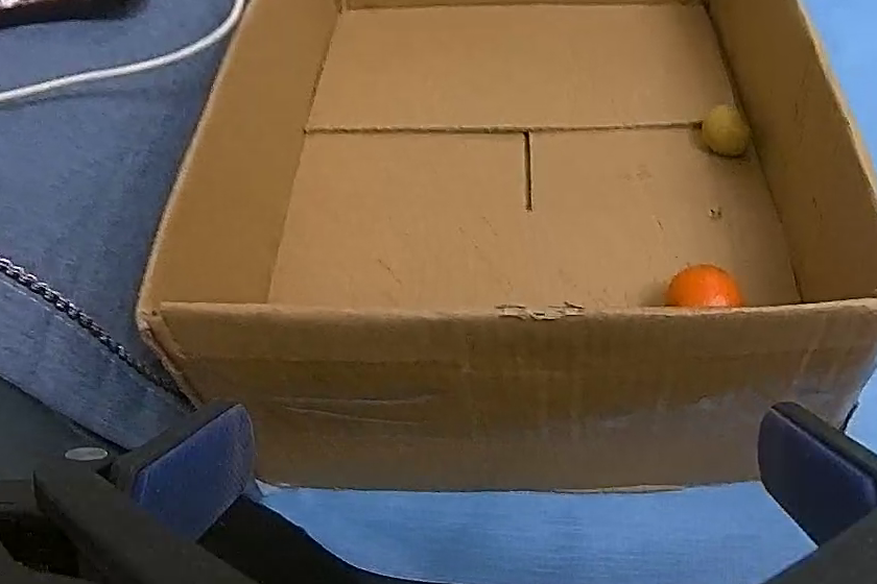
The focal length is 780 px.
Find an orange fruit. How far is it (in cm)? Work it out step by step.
Position in the image: (702, 284)
Edge pixels: (668, 286), (737, 286)
Span in pixels = 737 - 668 = 69 px
Real span ~ 3.1 cm
Depth = focal length * real span / span in pixels = 780 * 3.1 / 69 = 35.0 cm
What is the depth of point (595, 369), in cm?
27.1
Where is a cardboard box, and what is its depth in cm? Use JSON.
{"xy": [447, 180], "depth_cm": 44.0}
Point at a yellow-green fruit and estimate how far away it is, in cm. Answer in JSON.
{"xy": [726, 134], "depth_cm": 42.7}
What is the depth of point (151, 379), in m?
0.299
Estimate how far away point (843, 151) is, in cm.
31.0
